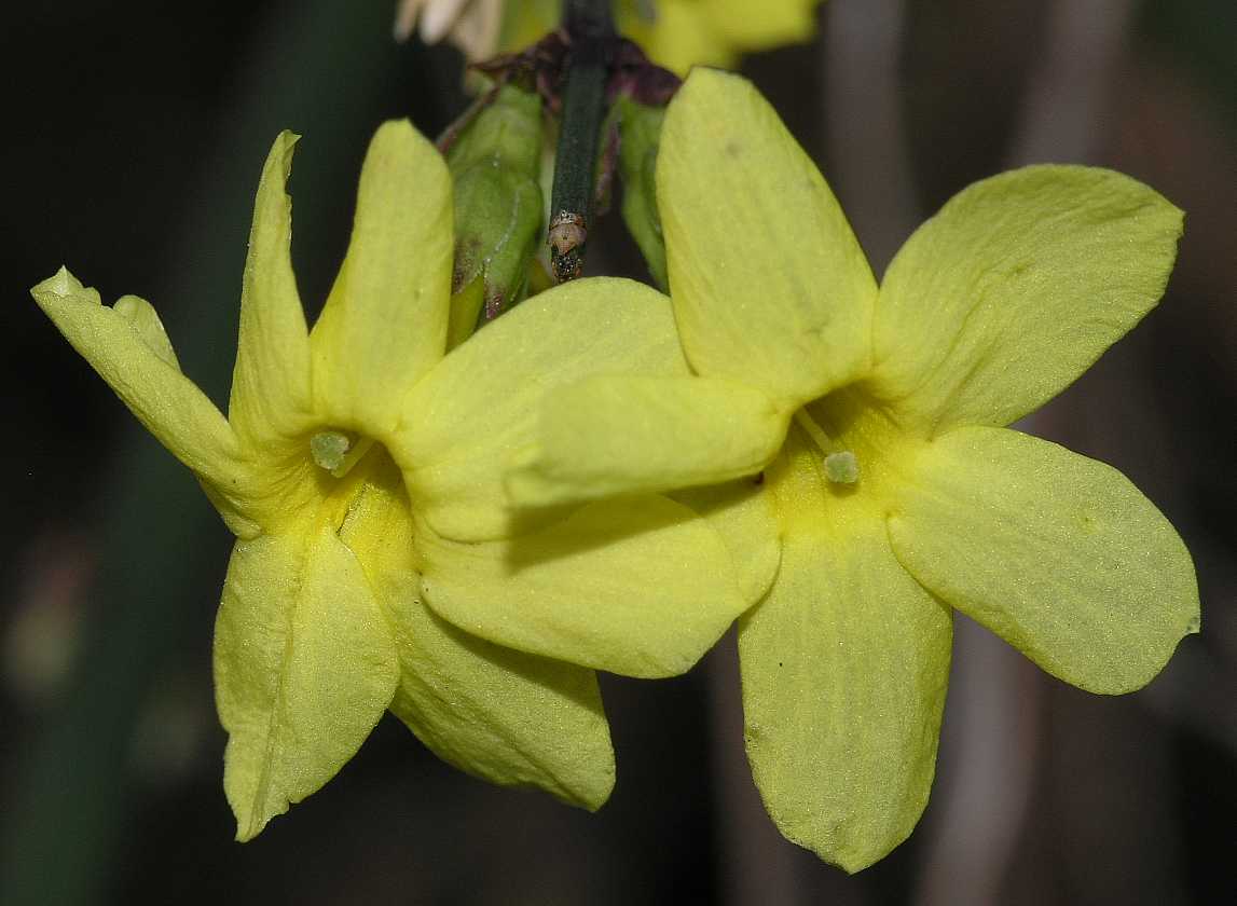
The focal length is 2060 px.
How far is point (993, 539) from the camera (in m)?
0.064
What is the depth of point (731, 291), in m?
0.061
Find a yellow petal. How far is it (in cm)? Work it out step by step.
Pixel: (842, 681)
Endpoints: (809, 454), (854, 870)
Size in pixels = √((854 − 809)² + (870 − 454)²) = 418 px
Real size ≈ 1.3 cm
Distance = focal length × real size / size in pixels = 2060 × 1.3 / 418 = 6.4 cm
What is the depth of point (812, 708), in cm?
6.4
